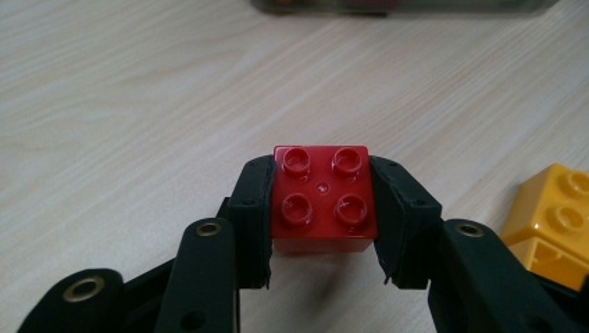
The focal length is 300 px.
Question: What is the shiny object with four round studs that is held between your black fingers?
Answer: It is a red toy building block.

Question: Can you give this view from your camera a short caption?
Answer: A robot gripper holds a toy block above a pale wooden surface.

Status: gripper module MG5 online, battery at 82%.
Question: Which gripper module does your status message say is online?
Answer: The gripper module online is MG5.

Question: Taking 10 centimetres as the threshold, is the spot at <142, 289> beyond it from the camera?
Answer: No

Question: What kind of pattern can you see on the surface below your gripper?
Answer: The surface has a light wood-grain pattern of fine streaks.

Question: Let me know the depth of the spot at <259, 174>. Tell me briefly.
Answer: The spot at <259, 174> sits 9 centimetres from the camera.

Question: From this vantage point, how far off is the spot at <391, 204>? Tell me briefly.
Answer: From the lens, the spot at <391, 204> is about 8 centimetres away.

